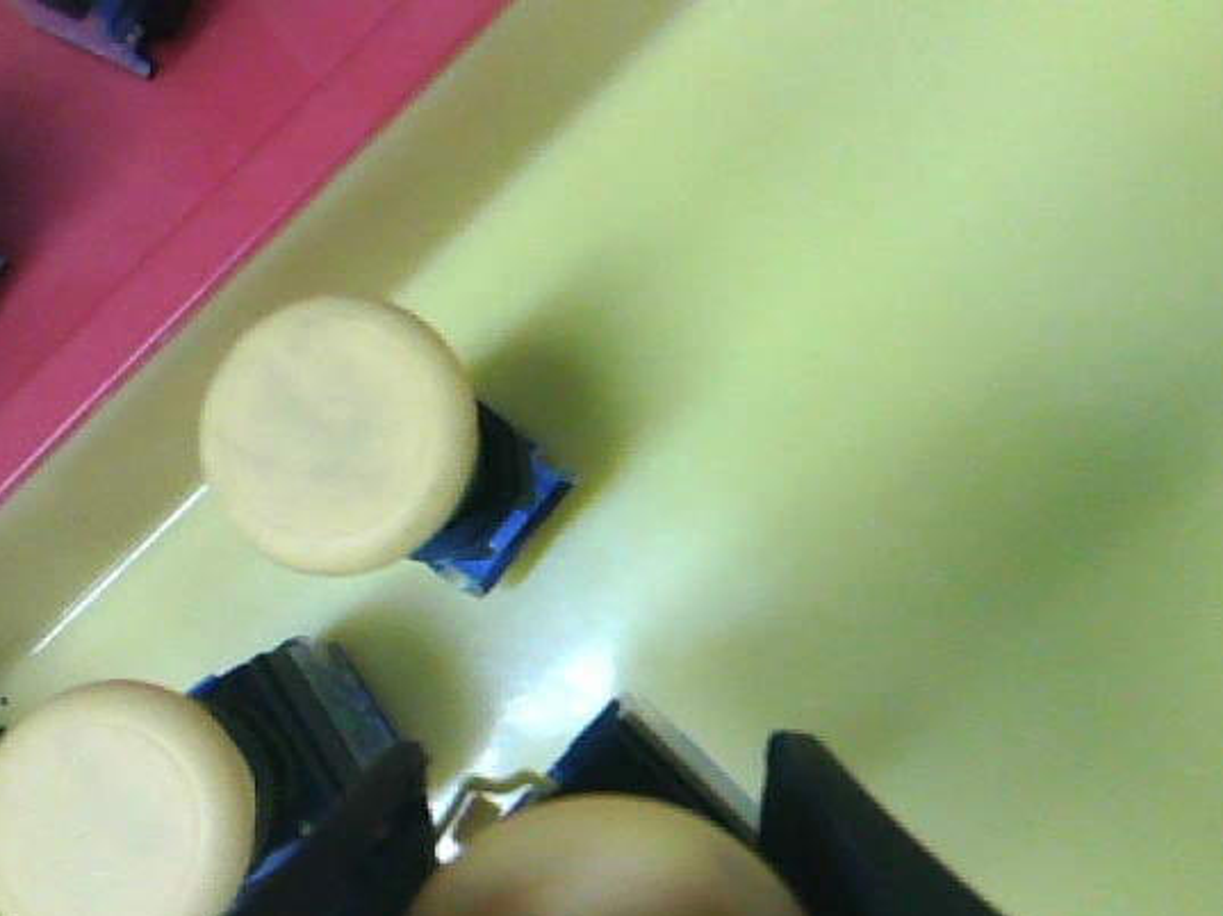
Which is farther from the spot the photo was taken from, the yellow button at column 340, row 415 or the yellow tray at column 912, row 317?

yellow tray

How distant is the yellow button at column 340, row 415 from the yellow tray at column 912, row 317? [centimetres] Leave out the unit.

11.7

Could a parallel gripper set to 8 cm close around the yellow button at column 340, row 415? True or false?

true

